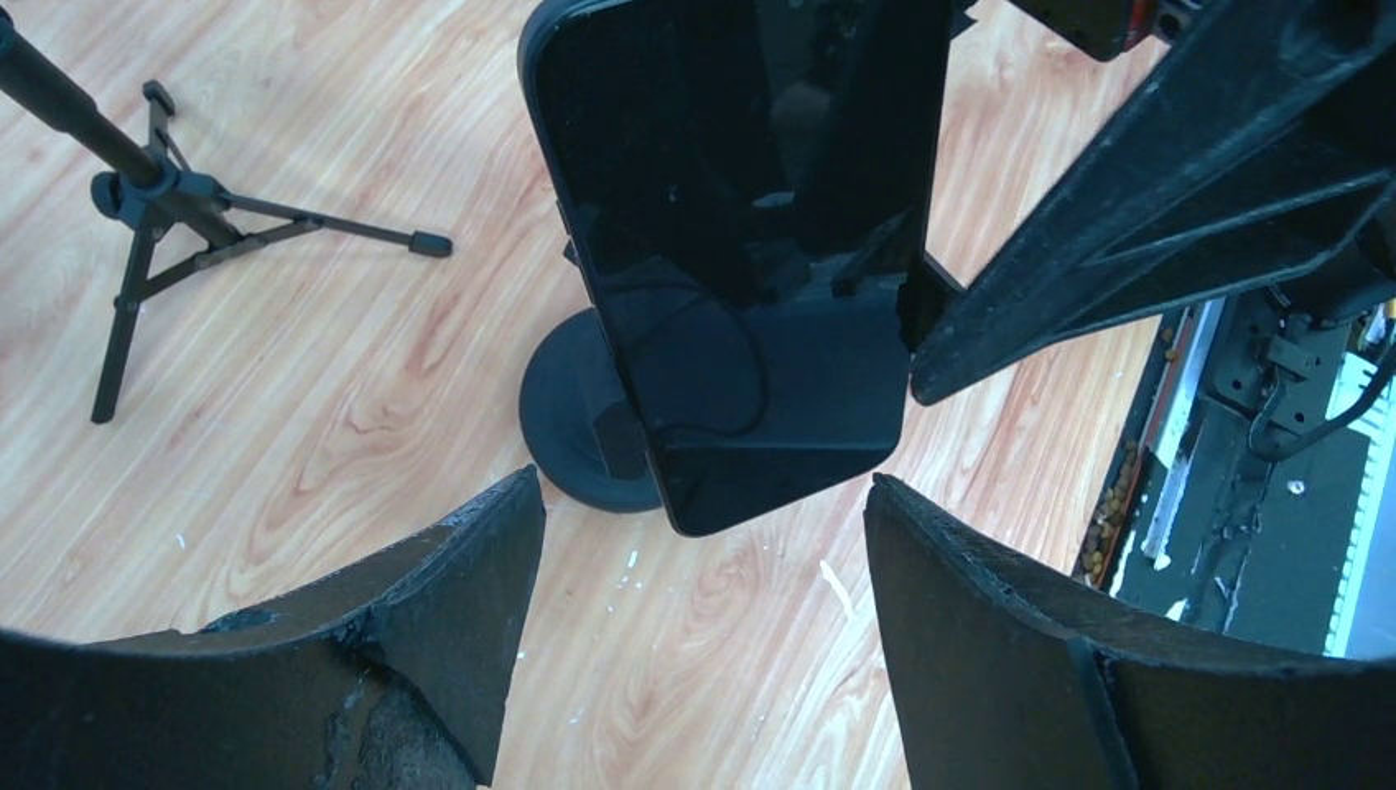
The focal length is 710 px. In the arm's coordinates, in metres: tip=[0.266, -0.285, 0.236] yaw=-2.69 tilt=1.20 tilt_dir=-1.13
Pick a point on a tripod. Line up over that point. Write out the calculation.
Tripod: at (152, 196)
Going straight down, the gripper lands at: (695, 514)
Offset right in the picture ≈ -0.238 m
Offset up in the picture ≈ 0.147 m
Picture right, in the arm's axes = (cos(yaw), sin(yaw)) = (cos(-2.69), sin(-2.69)) = (-0.900, -0.436)
Picture up, in the arm's axes = (-sin(yaw), cos(yaw)) = (0.436, -0.900)
Move = offset right × picture right + offset up × picture up = -0.238 × (-0.900, -0.436) + 0.147 × (0.436, -0.900) = (0.278, -0.029) m
New position = tip + move = (0.266, -0.285) + (0.278, -0.029) = (0.544, -0.314) m
Length of the move = √(0.278² + (-0.029)²) = 0.280 m
Already lined up (within 0.02 m)? 0.280 ≥ 0.02, so no
